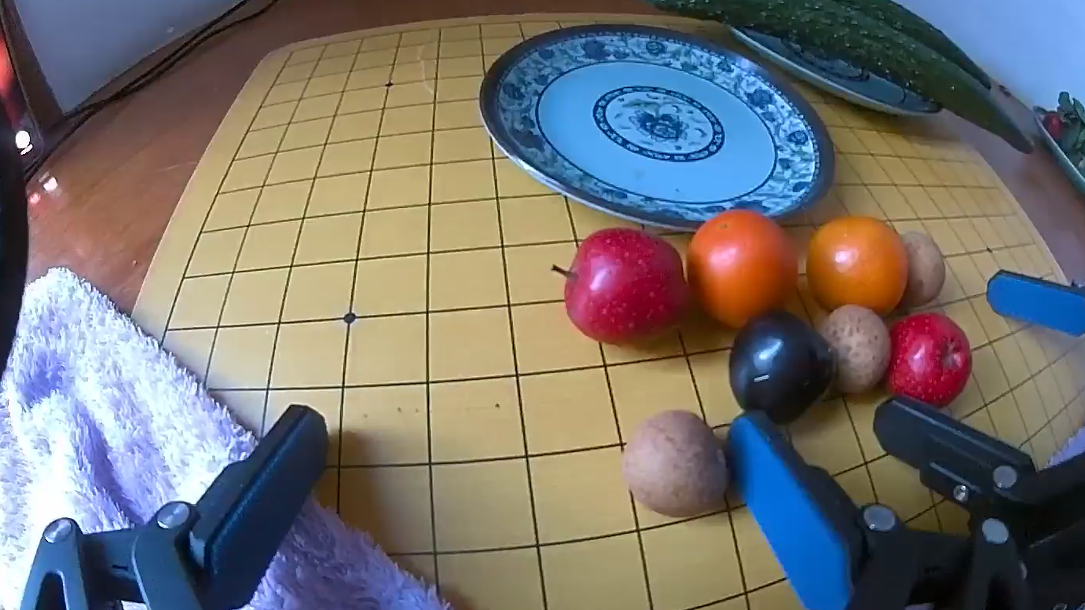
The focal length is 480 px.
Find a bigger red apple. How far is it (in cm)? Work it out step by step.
Location: (624, 284)
Edge pixels: (565, 302), (683, 267)
Apparent size = sqrt((683 - 565)^2 + (302 - 267)^2) = 123 px
Real size: about 3.0 cm
Distance from the camera = focal length * real size / apparent size = 480 * 3.0 / 123 = 11.7 cm
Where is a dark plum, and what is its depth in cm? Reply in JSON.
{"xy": [780, 365], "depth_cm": 9.9}
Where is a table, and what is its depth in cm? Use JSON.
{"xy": [152, 108], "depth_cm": 24.0}
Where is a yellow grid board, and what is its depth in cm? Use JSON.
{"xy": [404, 367], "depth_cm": 12.6}
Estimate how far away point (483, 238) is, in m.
0.155
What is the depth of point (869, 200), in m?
0.171
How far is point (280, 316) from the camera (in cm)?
13.6
